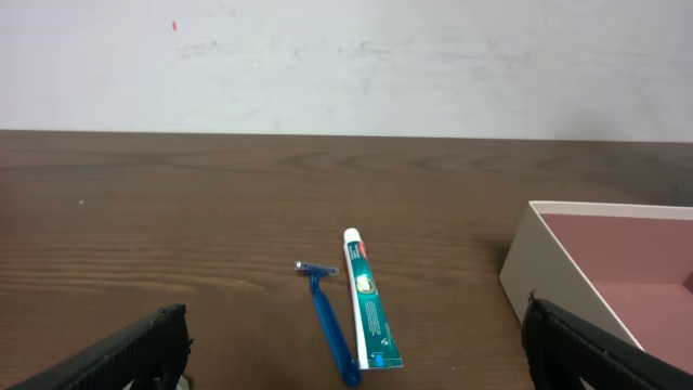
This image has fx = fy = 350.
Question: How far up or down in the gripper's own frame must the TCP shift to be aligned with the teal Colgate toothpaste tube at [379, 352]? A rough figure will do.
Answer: Move 0.15 metres down.

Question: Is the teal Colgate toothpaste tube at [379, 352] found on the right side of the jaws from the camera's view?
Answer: yes

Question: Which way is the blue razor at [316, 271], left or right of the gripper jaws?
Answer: The answer is left.

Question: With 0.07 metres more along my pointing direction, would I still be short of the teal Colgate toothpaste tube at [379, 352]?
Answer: yes

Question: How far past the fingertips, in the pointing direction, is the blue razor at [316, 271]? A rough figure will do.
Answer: Something like 0.20 metres.

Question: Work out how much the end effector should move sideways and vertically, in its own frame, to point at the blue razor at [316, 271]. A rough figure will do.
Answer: You'd move 0.03 metres left and 0.14 metres down.

